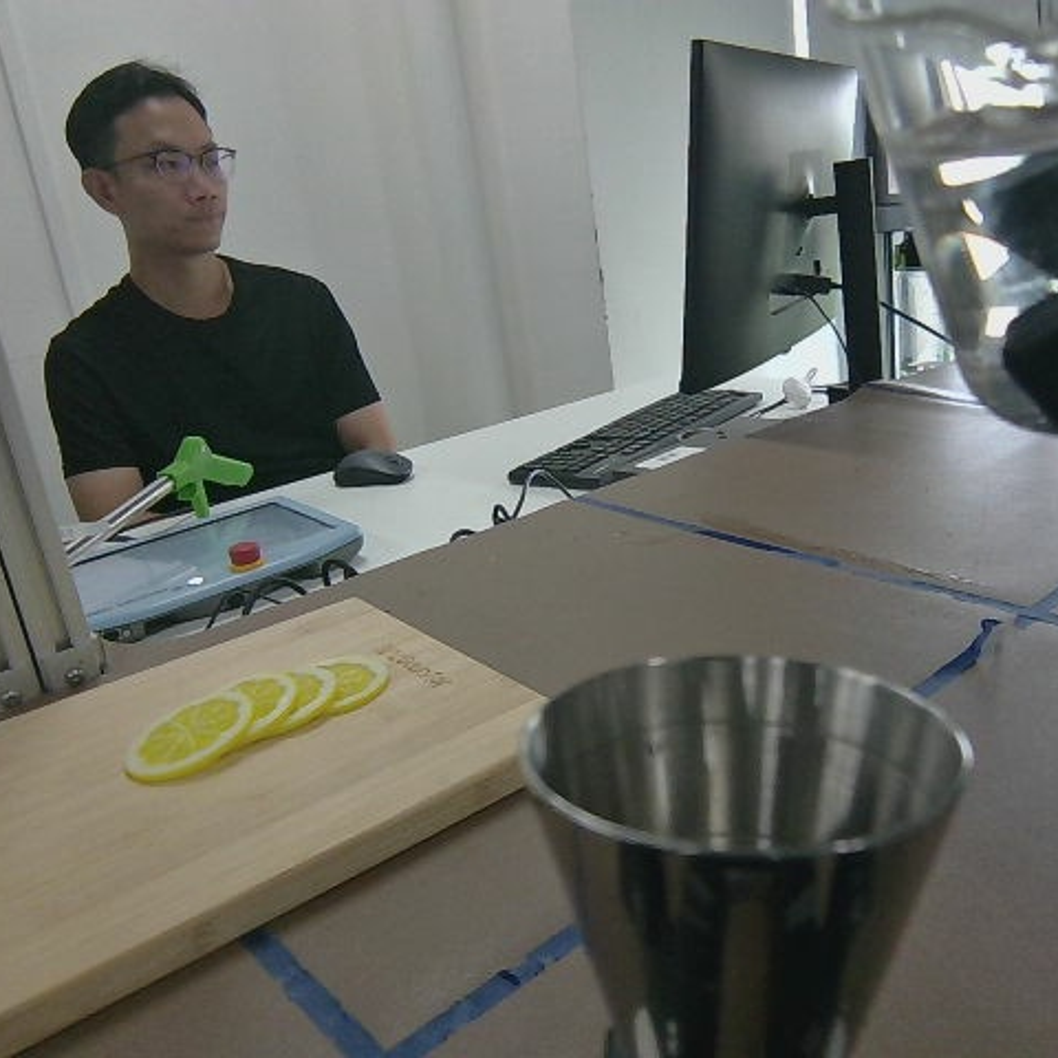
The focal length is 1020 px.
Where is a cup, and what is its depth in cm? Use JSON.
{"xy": [743, 814], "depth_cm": 14.1}
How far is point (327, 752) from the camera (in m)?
0.456
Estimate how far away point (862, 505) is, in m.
0.749
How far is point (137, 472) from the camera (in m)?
1.499
